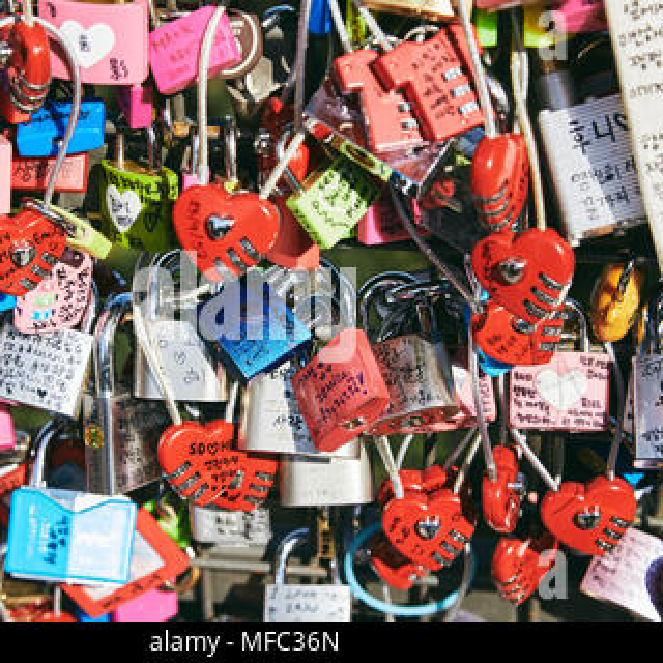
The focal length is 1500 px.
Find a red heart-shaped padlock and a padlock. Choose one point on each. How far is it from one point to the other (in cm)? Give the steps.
Red heart-shaped padlock: pixel (224, 228), depth: about 61.5 cm
Padlock: pixel (119, 415), depth: about 69.8 cm
Gap in the image plane: about 9.5 cm
Depth gap = 69.8 - 61.5 = 8.3 cm
Distance = sqrt(gap in the image plane^2 + depth gap^2) = sqrt(9.5^2 + 8.3^2) = 12.6 cm
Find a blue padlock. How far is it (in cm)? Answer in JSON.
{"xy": [251, 328], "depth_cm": 66.5}
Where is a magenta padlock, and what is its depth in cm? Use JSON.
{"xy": [340, 390], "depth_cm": 64.2}
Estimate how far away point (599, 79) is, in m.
0.625
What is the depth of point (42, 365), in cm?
70.0
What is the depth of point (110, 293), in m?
0.718
